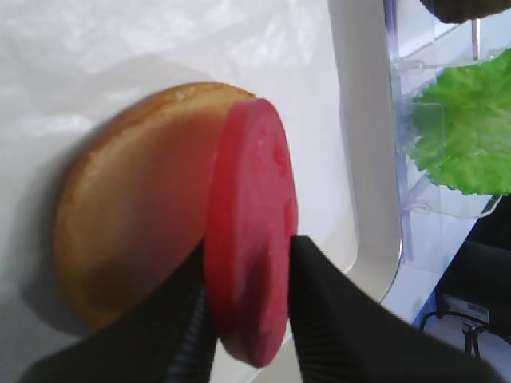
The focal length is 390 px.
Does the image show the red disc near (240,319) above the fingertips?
No.
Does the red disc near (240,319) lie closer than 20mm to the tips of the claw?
No.
